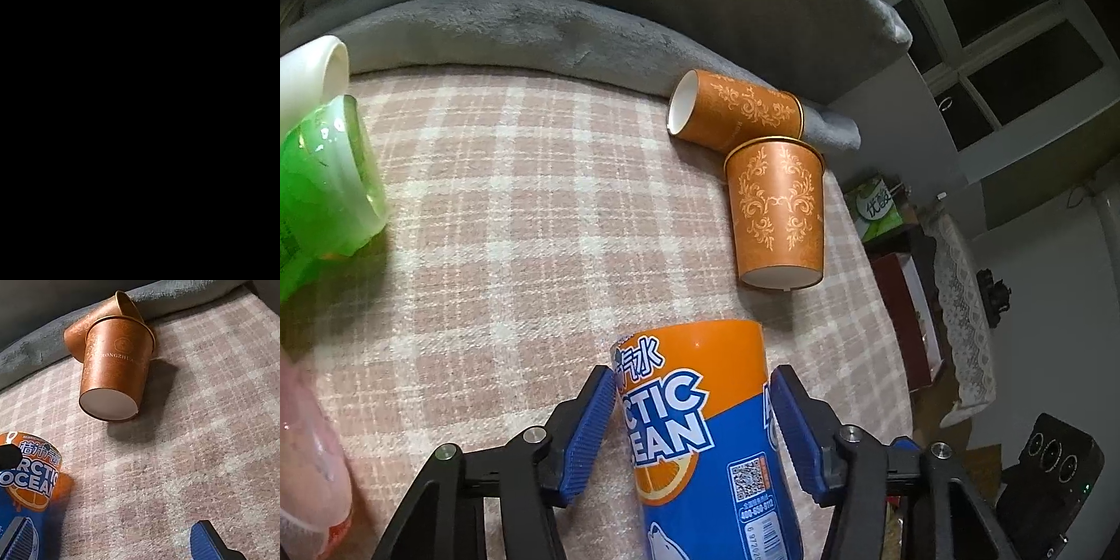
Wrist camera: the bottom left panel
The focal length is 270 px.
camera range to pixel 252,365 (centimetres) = 23.8
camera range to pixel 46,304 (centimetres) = 37.4
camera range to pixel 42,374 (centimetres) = 38.2
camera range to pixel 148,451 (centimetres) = 22.1
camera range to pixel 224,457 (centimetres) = 19.0
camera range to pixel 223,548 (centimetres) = 8.5
